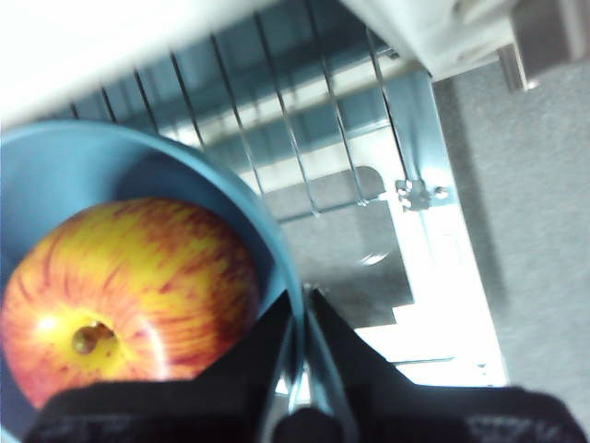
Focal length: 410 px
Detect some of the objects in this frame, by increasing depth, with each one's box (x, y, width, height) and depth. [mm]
1. red yellow apple: [0, 198, 259, 209]; 113 mm
2. white metal wire rack: [48, 0, 458, 385]; 219 mm

